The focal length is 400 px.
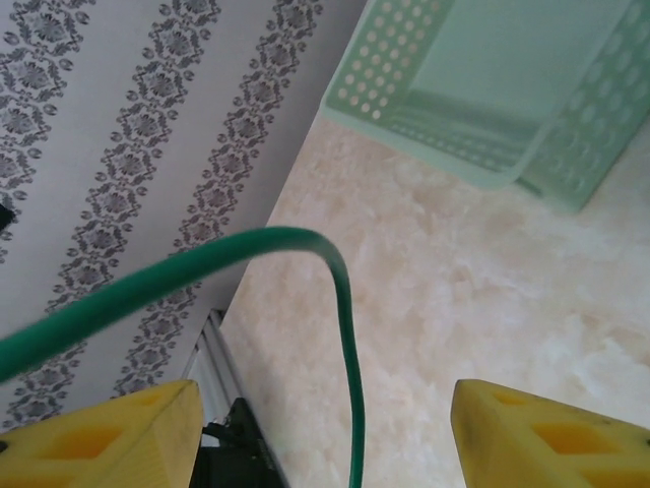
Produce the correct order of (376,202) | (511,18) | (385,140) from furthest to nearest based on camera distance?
(376,202) > (511,18) > (385,140)

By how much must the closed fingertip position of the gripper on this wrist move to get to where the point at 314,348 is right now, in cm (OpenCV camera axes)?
(-1.2, 7.1, 33.5)

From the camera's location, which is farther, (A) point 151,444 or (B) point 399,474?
(B) point 399,474

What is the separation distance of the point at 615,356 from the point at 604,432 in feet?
0.601

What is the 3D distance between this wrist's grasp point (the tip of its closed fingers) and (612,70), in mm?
214

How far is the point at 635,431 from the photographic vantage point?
66 millimetres

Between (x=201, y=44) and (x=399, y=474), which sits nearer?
(x=399, y=474)

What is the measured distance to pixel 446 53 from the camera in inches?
15.37

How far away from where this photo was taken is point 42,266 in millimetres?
557

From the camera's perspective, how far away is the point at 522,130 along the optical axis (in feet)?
0.970

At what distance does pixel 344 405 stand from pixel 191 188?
409mm

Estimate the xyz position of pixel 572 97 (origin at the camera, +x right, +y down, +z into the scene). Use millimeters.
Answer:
(117, -71, 187)

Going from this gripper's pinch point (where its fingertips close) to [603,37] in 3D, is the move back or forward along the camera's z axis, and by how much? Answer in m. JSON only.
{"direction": "forward", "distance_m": 0.088}

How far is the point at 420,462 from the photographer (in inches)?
11.22

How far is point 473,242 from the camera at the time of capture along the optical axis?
12.02 inches

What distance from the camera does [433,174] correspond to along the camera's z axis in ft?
1.184

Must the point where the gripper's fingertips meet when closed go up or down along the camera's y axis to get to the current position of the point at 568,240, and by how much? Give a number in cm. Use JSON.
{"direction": "up", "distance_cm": 4.0}

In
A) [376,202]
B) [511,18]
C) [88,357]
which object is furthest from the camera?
[88,357]

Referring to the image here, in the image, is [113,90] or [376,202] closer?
[376,202]

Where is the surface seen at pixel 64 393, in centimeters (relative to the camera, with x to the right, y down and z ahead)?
(-41.8, 23.3, 63.4)

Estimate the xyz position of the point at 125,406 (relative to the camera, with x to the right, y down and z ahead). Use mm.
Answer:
(-39, 31, 77)

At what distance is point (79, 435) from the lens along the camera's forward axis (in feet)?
0.233

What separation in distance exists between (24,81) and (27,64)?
2.1cm

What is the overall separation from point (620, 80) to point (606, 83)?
1.1 centimetres

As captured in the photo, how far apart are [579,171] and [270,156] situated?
0.498m

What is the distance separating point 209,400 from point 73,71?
18.92 inches

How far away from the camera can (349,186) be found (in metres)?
0.466
